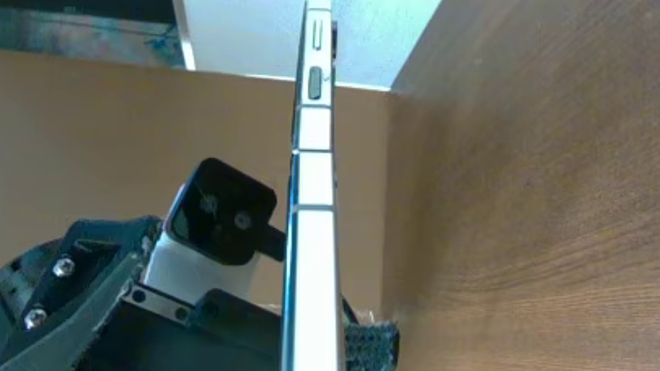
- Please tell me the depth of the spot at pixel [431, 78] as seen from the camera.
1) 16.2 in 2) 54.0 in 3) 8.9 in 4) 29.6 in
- 4
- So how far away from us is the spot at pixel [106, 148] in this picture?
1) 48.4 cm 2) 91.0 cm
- 2
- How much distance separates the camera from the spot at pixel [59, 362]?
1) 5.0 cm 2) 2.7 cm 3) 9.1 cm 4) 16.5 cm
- 4
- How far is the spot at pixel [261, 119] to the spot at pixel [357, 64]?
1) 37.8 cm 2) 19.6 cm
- 2
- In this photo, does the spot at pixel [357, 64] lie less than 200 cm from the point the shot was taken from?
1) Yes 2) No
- 1
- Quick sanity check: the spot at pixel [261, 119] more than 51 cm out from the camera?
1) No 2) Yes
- 2
